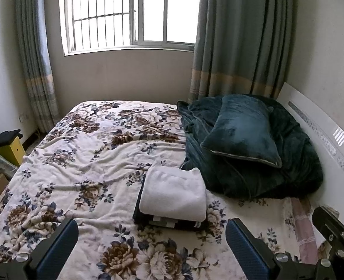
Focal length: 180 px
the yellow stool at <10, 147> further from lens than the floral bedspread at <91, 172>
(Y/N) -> Y.
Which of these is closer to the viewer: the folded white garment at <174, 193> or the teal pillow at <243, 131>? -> folded white garment
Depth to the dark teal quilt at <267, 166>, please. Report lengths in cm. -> 77.1
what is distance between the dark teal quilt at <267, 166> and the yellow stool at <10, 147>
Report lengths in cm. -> 198.4
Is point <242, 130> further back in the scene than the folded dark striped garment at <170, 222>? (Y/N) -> Y.
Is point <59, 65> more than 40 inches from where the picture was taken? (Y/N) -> Y.
